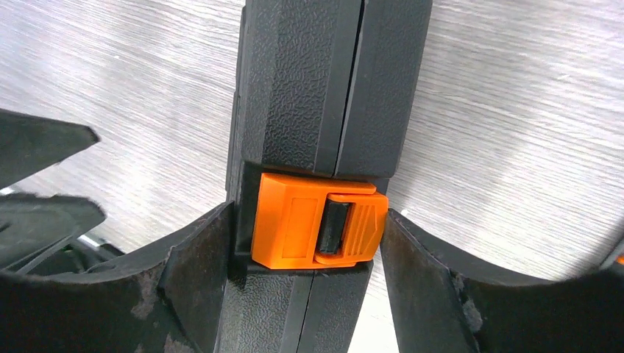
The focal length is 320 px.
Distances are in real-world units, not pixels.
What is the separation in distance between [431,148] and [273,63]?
156 mm

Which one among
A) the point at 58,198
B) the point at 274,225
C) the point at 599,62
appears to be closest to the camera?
the point at 274,225

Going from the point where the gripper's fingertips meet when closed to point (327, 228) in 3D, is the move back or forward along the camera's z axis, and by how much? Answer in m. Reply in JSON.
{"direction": "back", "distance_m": 0.025}

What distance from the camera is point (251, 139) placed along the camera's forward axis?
4.70 inches

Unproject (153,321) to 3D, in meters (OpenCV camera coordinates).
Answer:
(-0.038, 0.034, 0.074)

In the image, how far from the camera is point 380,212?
13.1 cm

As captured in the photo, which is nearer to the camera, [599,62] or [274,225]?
[274,225]

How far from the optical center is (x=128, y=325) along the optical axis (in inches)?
2.55

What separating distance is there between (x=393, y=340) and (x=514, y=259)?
0.12m

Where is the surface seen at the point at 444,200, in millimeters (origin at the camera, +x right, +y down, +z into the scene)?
(96, 17, 234)

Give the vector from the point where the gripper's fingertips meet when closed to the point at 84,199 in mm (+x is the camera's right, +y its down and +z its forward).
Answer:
(-110, -6, 5)

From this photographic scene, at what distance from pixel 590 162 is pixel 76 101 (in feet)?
1.54

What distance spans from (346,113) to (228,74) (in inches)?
7.44

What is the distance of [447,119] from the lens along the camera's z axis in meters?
0.22

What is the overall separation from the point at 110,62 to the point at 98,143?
9.2 cm

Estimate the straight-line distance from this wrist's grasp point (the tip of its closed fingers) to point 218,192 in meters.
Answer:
0.18

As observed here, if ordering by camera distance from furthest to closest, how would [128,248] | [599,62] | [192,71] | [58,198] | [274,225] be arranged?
1. [128,248]
2. [192,71]
3. [599,62]
4. [58,198]
5. [274,225]

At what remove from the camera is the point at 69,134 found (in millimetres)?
217

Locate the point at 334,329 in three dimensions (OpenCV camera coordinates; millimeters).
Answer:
(10, 70, 147)

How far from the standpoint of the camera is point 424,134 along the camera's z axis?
0.23 metres

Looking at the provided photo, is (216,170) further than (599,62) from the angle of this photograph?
Yes

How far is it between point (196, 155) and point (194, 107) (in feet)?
0.15

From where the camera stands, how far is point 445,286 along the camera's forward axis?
77 millimetres

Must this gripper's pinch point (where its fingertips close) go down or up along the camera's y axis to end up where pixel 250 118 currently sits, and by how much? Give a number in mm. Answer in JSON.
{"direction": "up", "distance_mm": 39}

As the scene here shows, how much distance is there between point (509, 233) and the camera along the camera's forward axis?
0.730 feet

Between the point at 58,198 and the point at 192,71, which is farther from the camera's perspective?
the point at 192,71

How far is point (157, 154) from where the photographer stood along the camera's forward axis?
1.068 feet
